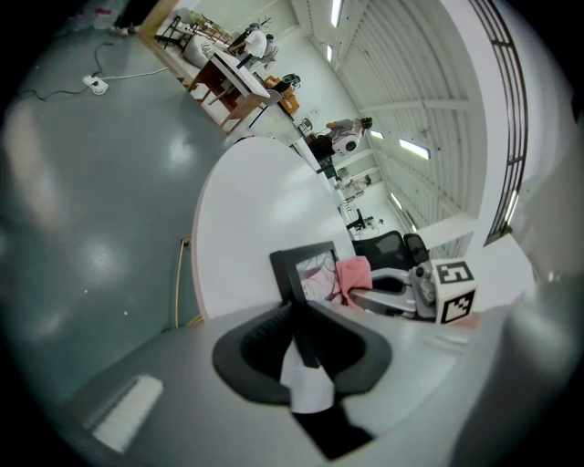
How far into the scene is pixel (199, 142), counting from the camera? 81.5cm
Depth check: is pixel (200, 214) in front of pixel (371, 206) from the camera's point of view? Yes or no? yes
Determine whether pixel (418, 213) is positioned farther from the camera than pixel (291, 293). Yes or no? yes
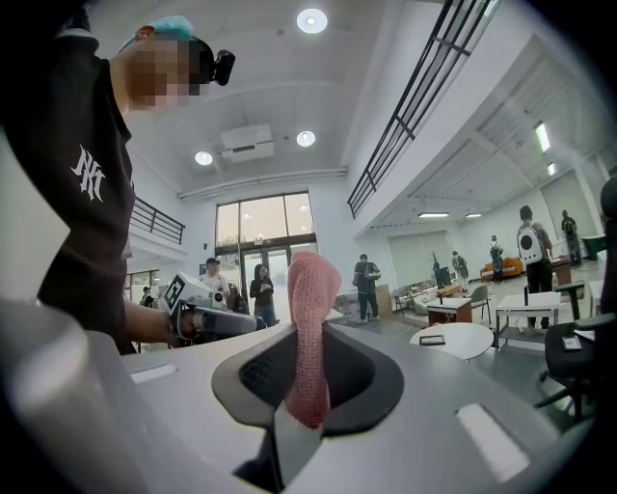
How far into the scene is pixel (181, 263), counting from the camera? 418.5cm
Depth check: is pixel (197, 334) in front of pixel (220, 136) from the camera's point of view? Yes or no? yes
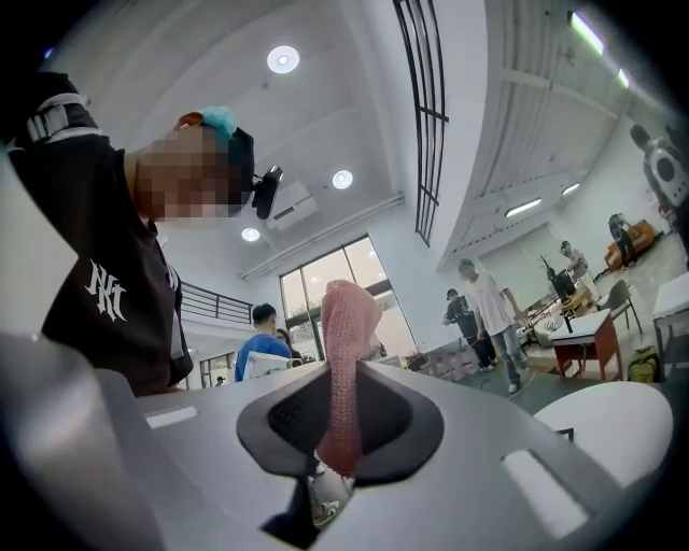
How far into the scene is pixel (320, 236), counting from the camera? 513.6cm
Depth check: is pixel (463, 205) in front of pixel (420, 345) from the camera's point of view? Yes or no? yes
